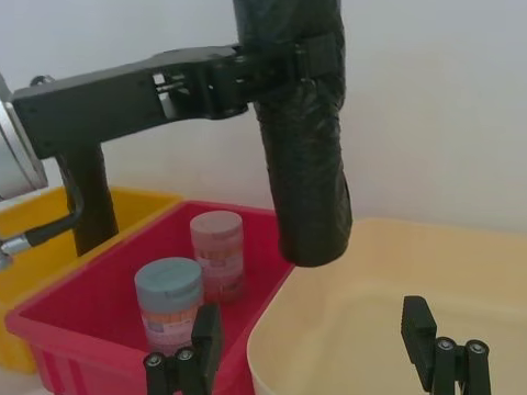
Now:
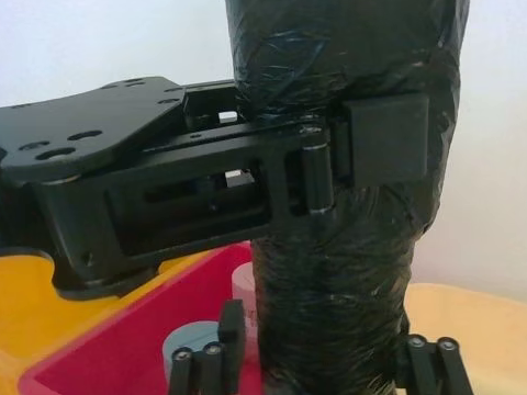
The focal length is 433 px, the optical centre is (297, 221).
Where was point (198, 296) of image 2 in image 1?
[161, 248]
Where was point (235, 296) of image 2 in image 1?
[194, 241]
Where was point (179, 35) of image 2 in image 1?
[121, 7]
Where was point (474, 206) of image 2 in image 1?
[402, 148]
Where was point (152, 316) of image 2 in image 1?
[120, 264]
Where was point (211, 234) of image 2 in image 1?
moved
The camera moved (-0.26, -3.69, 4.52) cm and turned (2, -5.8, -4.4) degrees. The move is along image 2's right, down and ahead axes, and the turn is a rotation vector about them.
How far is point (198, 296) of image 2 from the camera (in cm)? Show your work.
Same point in image 1: (161, 248)
Lens distortion: small
Corrected for the turn = (161, 248) rotated by (-2, 5.8, 4.4) degrees = (205, 254)
Disparity in y = 254 - 296 = -42 px
Pixels from centre = 254 - 221 = 33 px
Depth = (focal length * move down - pixels from centre * move ahead) / disparity = (433 * (-3.69) - 33 * 4.52) / (-42) = (-1597.77 - 149.16) / (-42) = -1746.93 / (-42) = 41.6 cm
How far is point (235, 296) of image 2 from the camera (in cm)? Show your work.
Same point in image 1: (194, 241)
Lens distortion: small
Corrected for the turn = (194, 241) rotated by (-2, 5.8, 4.4) degrees = (237, 249)
Disparity in y = 249 - 296 = -47 px
Pixels from centre = 249 - 221 = 28 px
Depth = (focal length * move down - pixels from centre * move ahead) / disparity = (433 * (-3.69) - 28 * 4.52) / (-47) = (-1597.77 - 126.56) / (-47) = -1724.33 / (-47) = 36.7 cm
